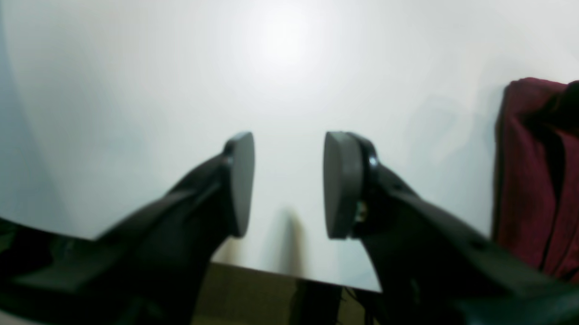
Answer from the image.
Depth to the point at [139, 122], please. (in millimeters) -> 168 millimeters
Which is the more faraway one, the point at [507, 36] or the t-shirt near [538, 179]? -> the point at [507, 36]
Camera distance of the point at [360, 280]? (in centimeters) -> 17.8 centimeters
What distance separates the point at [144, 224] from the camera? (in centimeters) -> 6.0 centimeters
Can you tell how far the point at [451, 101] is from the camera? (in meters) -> 0.190 meters
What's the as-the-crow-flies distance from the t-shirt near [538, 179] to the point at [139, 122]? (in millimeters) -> 274 millimeters
